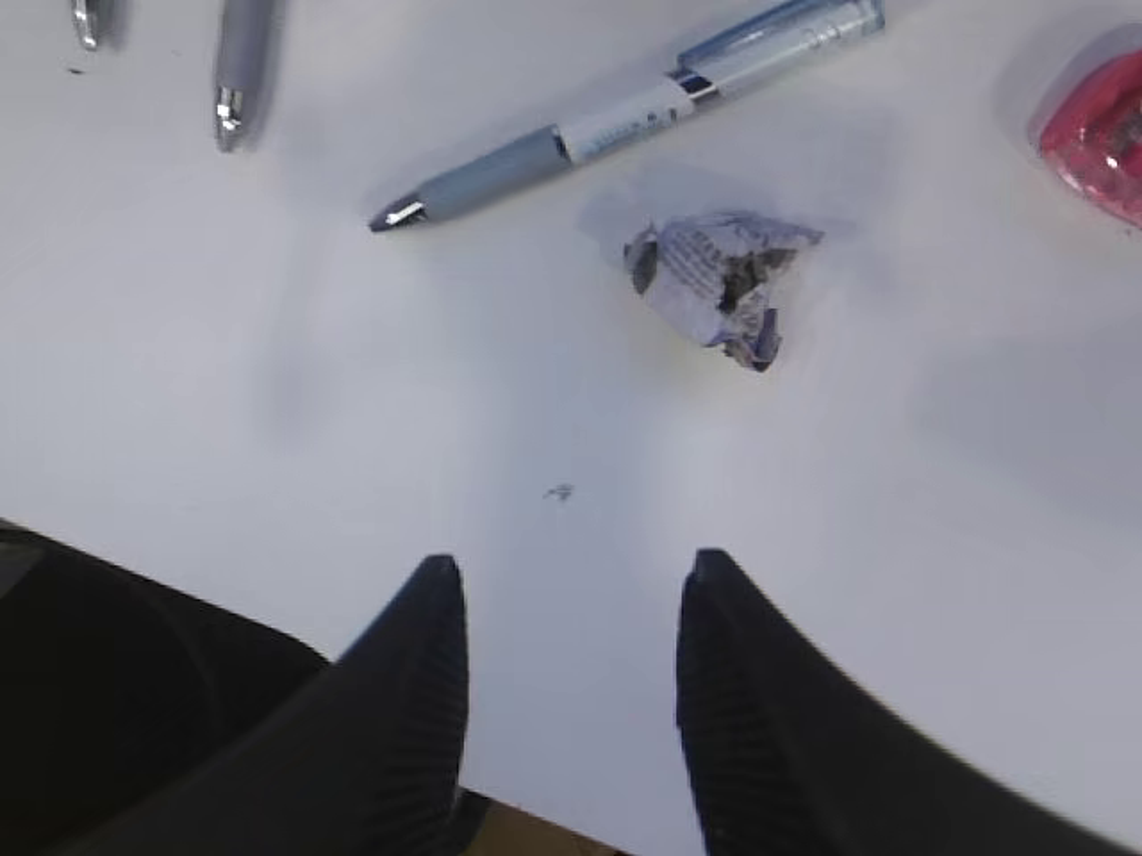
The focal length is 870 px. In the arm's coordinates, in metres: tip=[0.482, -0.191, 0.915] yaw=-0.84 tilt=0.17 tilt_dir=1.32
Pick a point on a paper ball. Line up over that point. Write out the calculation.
Paper ball: at (716, 275)
Going straight down, the gripper lands at: (599, 358)
Error right in the image ≈ 0.028 m
Error up in the image ≈ 0.027 m
Image right, in the arm's axes = (cos(yaw), sin(yaw)) = (cos(-0.84), sin(-0.84)) = (0.667, -0.745)
Image up, in the arm's axes = (-sin(yaw), cos(yaw)) = (0.745, 0.667)
Move = error right · image right + error up · image up = 0.028 · (0.667, -0.745) + 0.027 · (0.745, 0.667) = (0.039, -0.003) m
New position = tip + move = (0.482, -0.191) + (0.039, -0.003) = (0.521, -0.194) m
Distance to move = √(0.039² + (-0.003)²) = 0.039 m
Lined up before moving (within 0.02 m)? 0.039 ≥ 0.02, so no
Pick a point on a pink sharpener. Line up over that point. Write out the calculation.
Pink sharpener: at (1098, 118)
Going straight down, the gripper lands at: (599, 358)
Error right in the image ≈ 0.118 m
Error up in the image ≈ 0.062 m
Image right, in the arm's axes = (cos(yaw), sin(yaw)) = (cos(-0.84), sin(-0.84)) = (0.667, -0.745)
Image up, in the arm's axes = (-sin(yaw), cos(yaw)) = (0.745, 0.667)
Move = error right · image right + error up · image up = 0.118 · (0.667, -0.745) + 0.062 · (0.745, 0.667) = (0.125, -0.047) m
New position = tip + move = (0.482, -0.191) + (0.125, -0.047) = (0.607, -0.238) m
Distance to move = √(0.125² + (-0.047)²) = 0.134 m
Lined up before moving (within 0.02 m)? 0.134 ≥ 0.02, so no
